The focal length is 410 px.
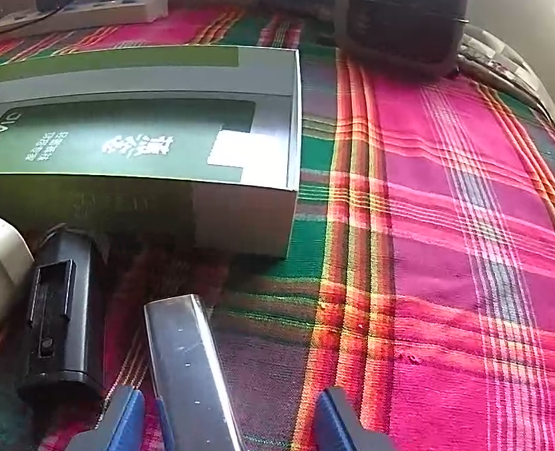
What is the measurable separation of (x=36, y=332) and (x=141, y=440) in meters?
0.05

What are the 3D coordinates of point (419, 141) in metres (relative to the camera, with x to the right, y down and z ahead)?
(0.091, -0.056, 0.250)

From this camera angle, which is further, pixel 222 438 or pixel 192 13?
pixel 192 13

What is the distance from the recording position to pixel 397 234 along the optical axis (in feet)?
0.60

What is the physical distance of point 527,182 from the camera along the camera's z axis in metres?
0.24

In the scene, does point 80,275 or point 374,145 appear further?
point 374,145

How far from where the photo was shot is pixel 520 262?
0.595 ft

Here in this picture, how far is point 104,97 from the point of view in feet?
0.86

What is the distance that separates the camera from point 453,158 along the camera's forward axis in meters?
0.24

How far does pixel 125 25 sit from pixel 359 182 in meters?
0.37

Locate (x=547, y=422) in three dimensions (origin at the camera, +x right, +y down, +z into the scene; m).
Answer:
(0.107, 0.068, 0.119)

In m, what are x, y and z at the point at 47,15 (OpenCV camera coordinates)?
(-0.275, -0.282, 0.416)

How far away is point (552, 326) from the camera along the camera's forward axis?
154mm

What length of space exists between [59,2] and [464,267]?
21.62 inches

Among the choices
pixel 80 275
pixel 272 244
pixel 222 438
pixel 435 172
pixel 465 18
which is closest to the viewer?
pixel 222 438

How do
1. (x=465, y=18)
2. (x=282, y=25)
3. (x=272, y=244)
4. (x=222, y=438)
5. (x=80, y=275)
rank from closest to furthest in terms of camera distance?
(x=222, y=438) → (x=80, y=275) → (x=272, y=244) → (x=465, y=18) → (x=282, y=25)

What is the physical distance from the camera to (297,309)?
147 millimetres

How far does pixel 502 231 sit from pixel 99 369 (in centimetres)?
20.0

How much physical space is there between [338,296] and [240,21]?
1.288 ft

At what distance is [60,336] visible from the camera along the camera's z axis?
108 millimetres

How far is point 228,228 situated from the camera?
156mm

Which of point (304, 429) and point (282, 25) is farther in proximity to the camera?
point (282, 25)

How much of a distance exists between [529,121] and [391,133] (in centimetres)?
18.9
